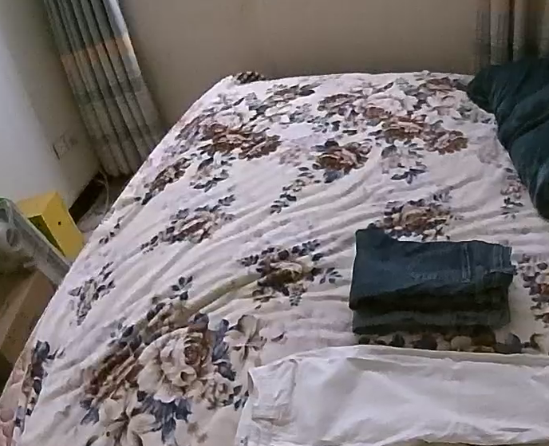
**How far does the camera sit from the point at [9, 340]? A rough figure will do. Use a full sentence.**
The distance between the lens and the point at [9, 340] is 177 cm.

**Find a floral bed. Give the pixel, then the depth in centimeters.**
[264, 218], 135 cm

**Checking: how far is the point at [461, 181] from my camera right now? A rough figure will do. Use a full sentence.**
The point at [461, 181] appears at a camera distance of 132 cm.

